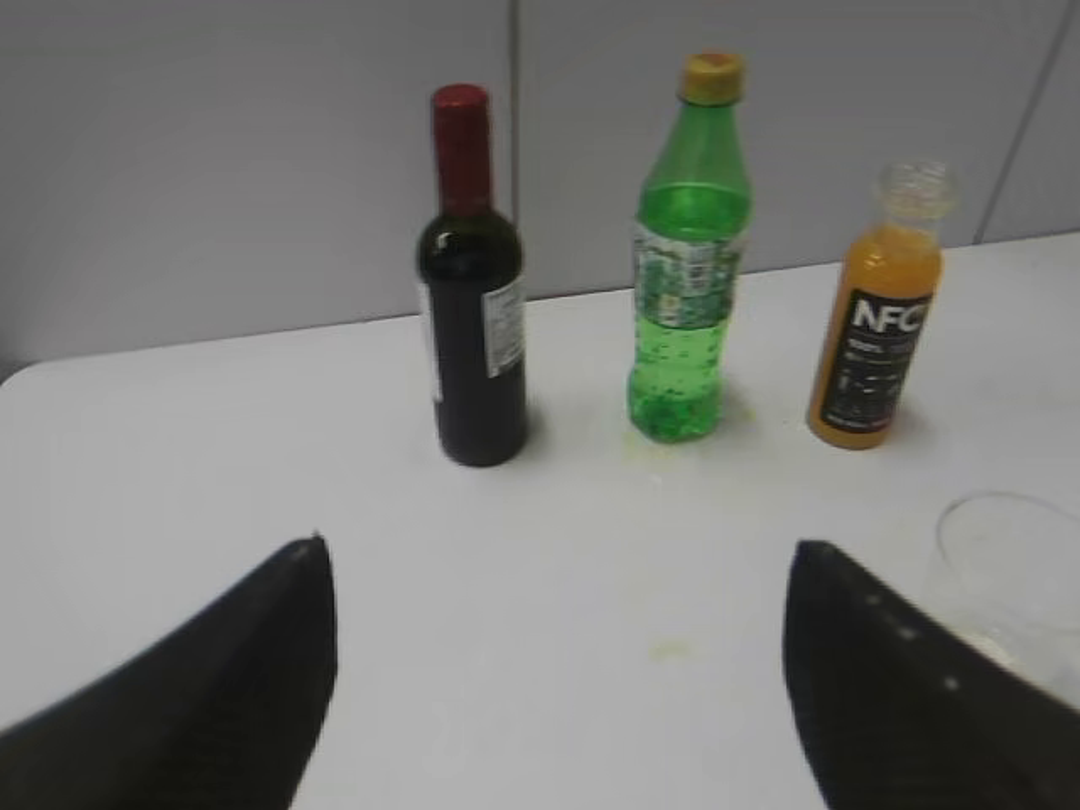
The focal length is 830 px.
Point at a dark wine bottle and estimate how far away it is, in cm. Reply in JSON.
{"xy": [475, 323], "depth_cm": 45.7}
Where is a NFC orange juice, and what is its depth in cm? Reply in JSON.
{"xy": [878, 323], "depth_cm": 47.6}
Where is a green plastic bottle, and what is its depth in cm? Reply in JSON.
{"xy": [691, 287], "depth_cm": 47.0}
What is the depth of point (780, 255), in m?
0.718
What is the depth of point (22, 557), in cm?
50.6
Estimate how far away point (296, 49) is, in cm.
53.7
